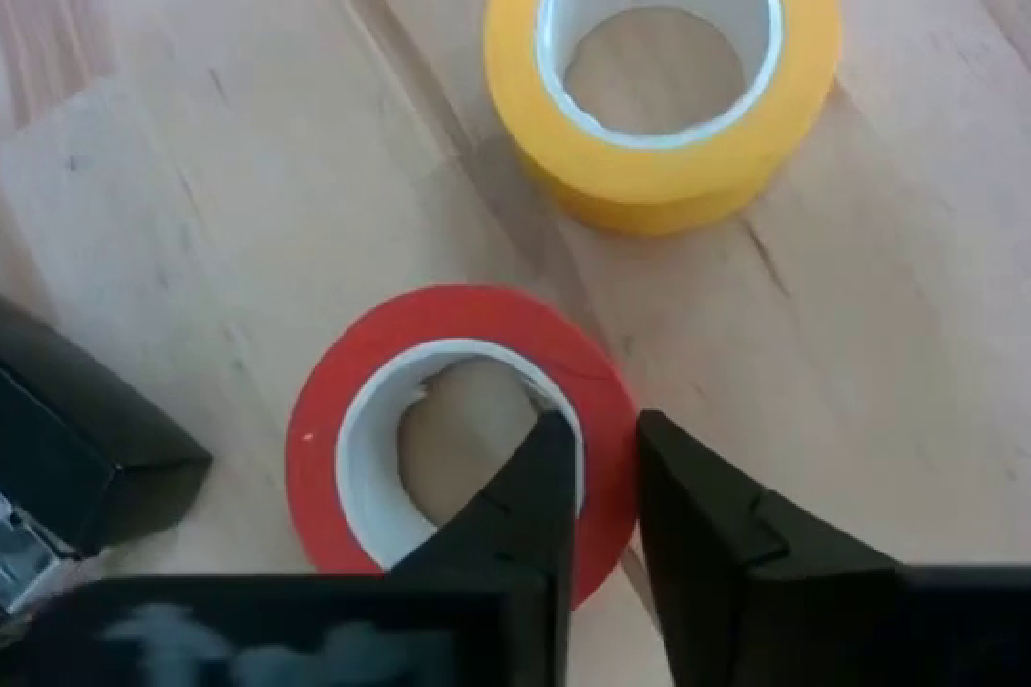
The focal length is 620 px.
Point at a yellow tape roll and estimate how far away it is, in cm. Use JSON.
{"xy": [638, 184], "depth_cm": 10.6}
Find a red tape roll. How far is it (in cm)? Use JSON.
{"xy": [441, 325], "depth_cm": 11.1}
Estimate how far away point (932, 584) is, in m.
0.038
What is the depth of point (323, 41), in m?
0.142
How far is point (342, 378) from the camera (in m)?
0.112
